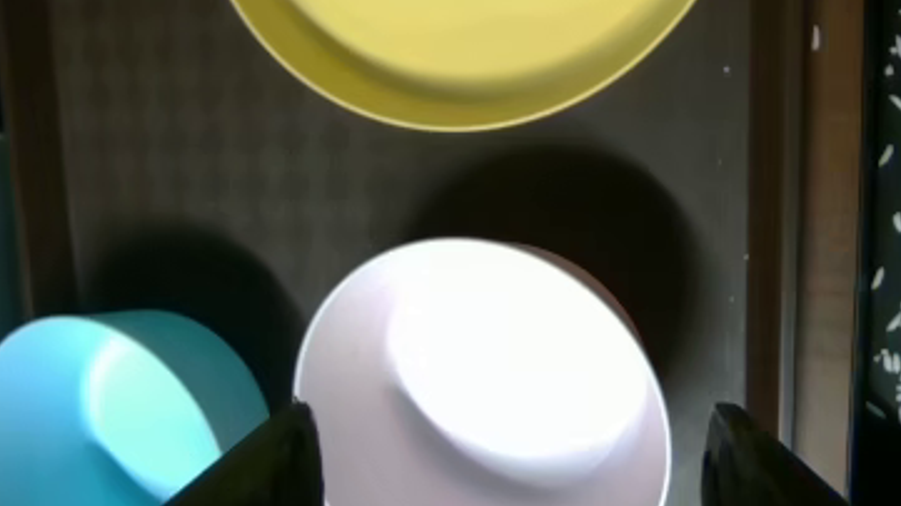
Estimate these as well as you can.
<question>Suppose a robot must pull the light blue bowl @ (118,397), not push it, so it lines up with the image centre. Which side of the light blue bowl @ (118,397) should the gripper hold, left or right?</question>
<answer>right</answer>
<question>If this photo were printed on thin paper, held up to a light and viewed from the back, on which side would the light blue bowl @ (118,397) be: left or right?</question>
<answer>right</answer>
